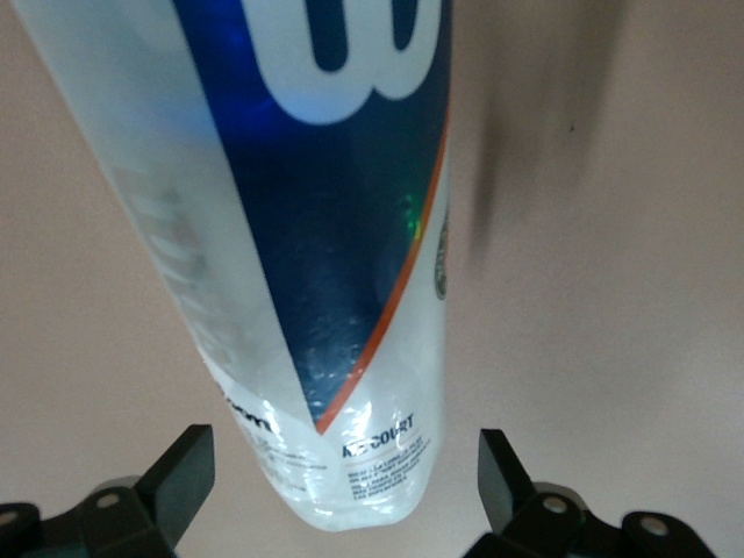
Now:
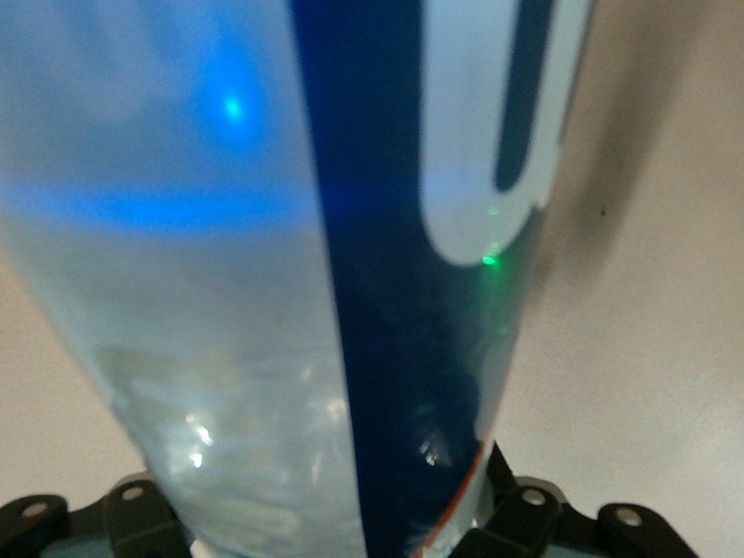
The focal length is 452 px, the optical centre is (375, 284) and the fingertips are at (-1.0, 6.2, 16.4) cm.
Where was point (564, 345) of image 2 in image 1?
[551, 257]
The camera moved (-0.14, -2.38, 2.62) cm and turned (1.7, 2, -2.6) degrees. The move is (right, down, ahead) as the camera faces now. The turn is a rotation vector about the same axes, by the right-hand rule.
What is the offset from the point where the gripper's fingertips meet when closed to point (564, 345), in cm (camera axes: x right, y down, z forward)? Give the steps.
Same point in image 1: (551, 257)
Lens distortion: small
Corrected for the turn = (551, 257) rotated by (-1.7, -2, 2.6) degrees = (534, 278)
Shift in y = 278 - 345 = -67 px
Pixels from centre = 278 - 284 = -6 px
Depth = (focal length × move down - pixels from centre × move ahead) / shift = (452 × (-2.38) - (-6) × 2.62) / (-67) = (-1075.76 - (-15.72)) / (-67) = -1060.04 / (-67) = 15.8 cm
Right of the camera = (x - centre x) × depth / focal length = (564 - 375) × 15.8 / 452 = 6.6 cm
Down from the camera = (y - centre y) × depth / focal length = (345 - 284) × 15.8 / 452 = 2.1 cm
From the fingertips = (right, down, depth) - fingertips = (6.6, 2.1, 15.8) - (-1.0, 6.2, 16.4) = (7.6, -4.1, -0.6) cm
If I closed now, would that point be between the fingertips? no
